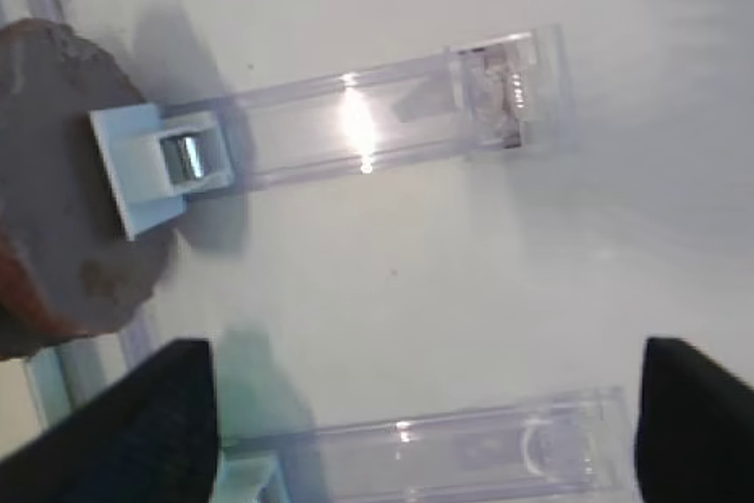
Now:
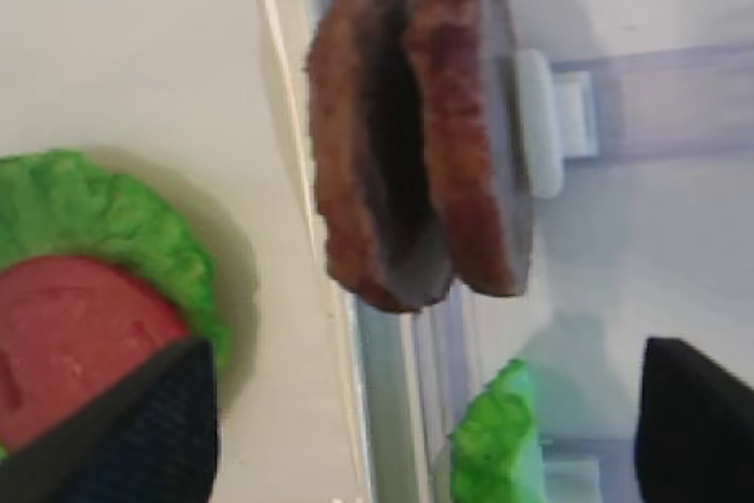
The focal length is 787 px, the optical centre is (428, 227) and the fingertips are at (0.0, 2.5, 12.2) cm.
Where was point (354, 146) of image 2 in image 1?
out of view
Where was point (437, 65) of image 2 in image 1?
out of view
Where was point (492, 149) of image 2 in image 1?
out of view
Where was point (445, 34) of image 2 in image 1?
out of view
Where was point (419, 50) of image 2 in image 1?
out of view
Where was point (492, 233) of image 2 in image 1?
[26, 290]
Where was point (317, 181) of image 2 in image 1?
out of view
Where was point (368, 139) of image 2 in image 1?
out of view
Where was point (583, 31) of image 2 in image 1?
[212, 71]
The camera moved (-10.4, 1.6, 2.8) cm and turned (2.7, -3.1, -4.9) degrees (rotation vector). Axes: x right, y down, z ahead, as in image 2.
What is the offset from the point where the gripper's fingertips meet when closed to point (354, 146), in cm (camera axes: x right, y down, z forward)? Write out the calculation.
Match in image 1: out of view, so can't triangulate
Estimated depth ≈ 17.4 cm
Right of the camera = (x − centre x) × depth ÷ focal length = (354 − 428) × 17.4 ÷ 787 = -1.6 cm
Down from the camera = (y − centre y) × depth ÷ focal length = (146 − 227) × 17.4 ÷ 787 = -1.8 cm
Offset = (right, down, depth) − fingertips = (-1.6, -1.8, 17.4) − (0.0, 2.5, 12.2) = (-1.6, -4.3, 5.2) cm
Is that point where the fingertips would close? no
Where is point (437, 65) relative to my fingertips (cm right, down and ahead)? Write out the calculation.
Match in image 1: out of view, so can't triangulate
Estimated depth ≈ 16.3 cm
Right of the camera = (x − centre x) × depth ÷ focal length = (437 − 428) × 16.3 ÷ 787 = 0.2 cm
Down from the camera = (y − centre y) × depth ÷ focal length = (65 − 227) × 16.3 ÷ 787 = -3.4 cm
Offset = (right, down, depth) − fingertips = (0.2, -3.4, 16.3) − (0.0, 2.5, 12.2) = (0.2, -5.9, 4.1) cm
Is that point where the fingertips would close? no
